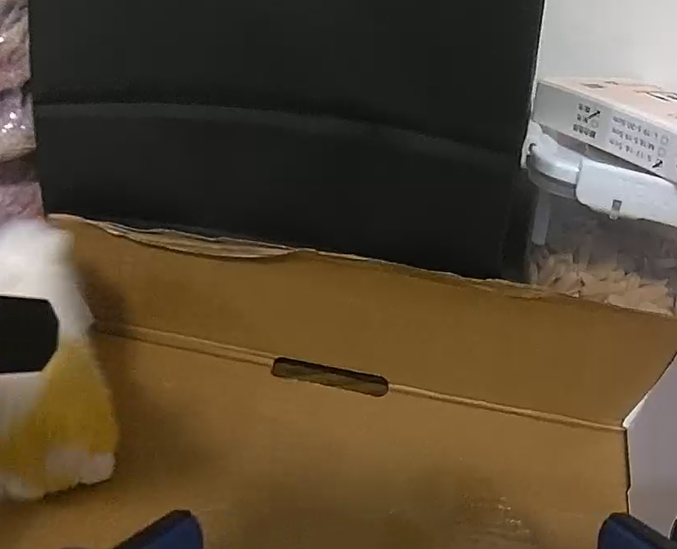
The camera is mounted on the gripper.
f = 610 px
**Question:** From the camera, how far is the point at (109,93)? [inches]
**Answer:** 11 inches

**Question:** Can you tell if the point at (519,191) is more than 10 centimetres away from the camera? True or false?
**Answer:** true

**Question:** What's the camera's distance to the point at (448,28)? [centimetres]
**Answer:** 21 centimetres

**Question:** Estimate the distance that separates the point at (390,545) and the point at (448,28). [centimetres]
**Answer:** 20 centimetres

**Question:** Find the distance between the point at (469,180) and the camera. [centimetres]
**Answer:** 23 centimetres

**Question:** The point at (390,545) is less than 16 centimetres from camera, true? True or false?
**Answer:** false

